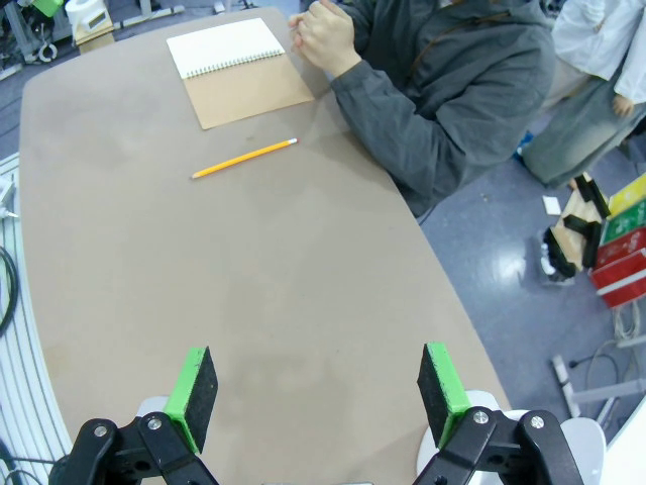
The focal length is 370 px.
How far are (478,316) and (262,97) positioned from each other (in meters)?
1.35

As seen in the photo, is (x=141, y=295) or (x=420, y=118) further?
(x=420, y=118)

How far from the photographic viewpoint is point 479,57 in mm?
464

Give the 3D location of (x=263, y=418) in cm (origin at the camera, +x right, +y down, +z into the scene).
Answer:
(-7.5, 20.9, 42.2)

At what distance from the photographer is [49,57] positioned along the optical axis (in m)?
1.57

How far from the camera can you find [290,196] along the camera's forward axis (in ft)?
1.77

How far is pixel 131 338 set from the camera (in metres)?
0.42

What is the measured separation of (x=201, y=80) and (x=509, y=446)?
2.241 ft

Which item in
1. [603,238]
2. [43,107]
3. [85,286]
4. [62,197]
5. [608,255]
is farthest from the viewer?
[603,238]

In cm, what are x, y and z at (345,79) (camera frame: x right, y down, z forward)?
(3.2, -25.6, 50.7)

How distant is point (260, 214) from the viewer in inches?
20.51

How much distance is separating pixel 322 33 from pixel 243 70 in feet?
0.70

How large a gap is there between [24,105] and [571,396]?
89.08 inches

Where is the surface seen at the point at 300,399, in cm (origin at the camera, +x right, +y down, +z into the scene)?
(-3.0, 18.8, 43.9)

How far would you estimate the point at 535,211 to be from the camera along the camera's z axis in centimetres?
183.5

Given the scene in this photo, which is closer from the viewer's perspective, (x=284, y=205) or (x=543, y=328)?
(x=284, y=205)

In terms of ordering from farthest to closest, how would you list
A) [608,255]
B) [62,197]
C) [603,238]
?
[603,238], [608,255], [62,197]

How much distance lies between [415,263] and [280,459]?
0.34 meters

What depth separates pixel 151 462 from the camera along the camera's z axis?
3.31 inches

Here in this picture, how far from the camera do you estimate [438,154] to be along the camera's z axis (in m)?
0.53

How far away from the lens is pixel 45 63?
5.095ft

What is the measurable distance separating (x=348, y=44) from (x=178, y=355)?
500mm

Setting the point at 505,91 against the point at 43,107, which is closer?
the point at 505,91
